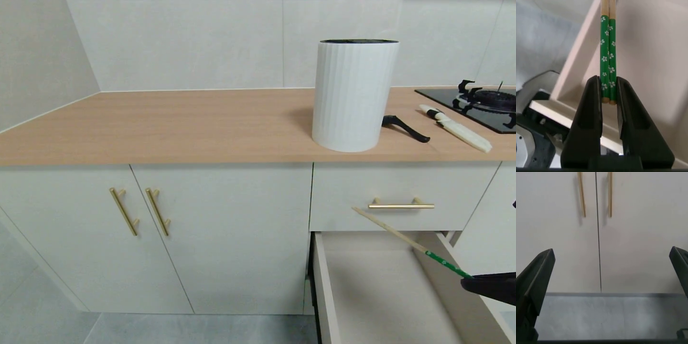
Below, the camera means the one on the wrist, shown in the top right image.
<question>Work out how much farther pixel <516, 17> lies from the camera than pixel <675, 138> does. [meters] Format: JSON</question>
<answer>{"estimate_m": 0.543}</answer>
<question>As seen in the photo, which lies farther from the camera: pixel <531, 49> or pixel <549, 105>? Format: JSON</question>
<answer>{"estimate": "pixel <531, 49>"}</answer>
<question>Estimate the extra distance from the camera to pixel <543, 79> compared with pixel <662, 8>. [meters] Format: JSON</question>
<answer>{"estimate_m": 0.224}</answer>
